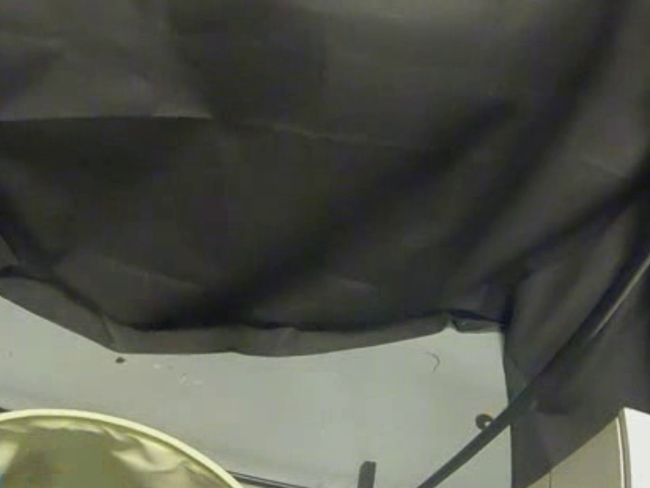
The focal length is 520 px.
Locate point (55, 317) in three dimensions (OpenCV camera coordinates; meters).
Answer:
(-0.568, 0.171, 0.946)

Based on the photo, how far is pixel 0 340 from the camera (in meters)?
0.908

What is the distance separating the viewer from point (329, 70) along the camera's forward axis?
2.597 ft

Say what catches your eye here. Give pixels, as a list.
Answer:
- hamper [206,485]

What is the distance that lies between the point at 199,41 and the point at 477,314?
2.832ft

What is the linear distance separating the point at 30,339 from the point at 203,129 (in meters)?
0.637

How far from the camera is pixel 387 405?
38.47 inches

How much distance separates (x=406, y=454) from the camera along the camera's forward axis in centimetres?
89.9

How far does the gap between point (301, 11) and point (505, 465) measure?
0.994 meters

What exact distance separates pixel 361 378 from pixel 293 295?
24.2 cm

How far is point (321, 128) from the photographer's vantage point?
843 millimetres

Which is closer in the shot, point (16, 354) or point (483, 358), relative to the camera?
point (16, 354)

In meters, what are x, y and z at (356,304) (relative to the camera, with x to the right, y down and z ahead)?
(0.069, 0.140, 1.059)

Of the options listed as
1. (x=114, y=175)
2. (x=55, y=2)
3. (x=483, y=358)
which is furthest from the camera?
(x=483, y=358)

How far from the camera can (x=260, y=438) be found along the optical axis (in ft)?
2.864

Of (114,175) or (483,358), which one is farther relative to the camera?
(483,358)

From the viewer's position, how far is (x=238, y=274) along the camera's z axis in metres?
0.983

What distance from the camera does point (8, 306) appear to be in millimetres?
972
